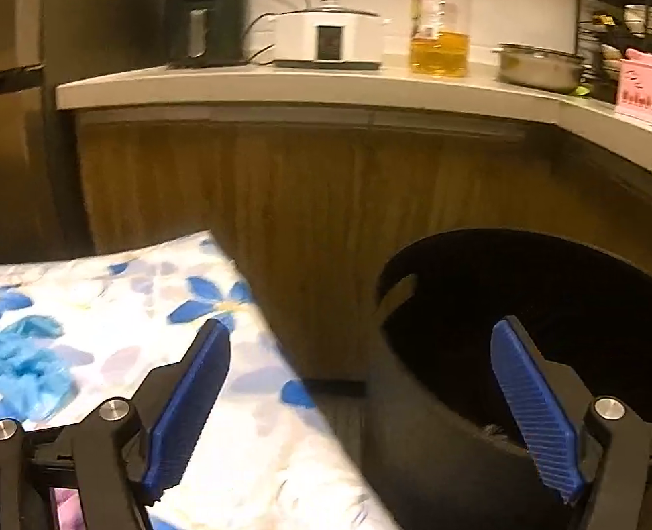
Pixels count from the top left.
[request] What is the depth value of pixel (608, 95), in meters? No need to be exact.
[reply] 0.91 meters
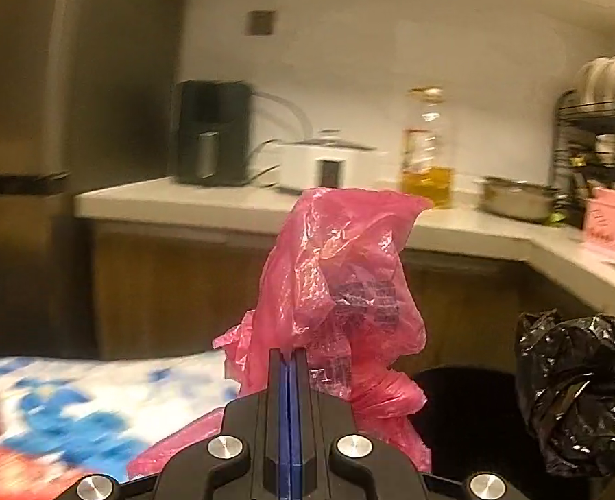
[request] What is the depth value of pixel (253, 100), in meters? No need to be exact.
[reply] 1.19 meters
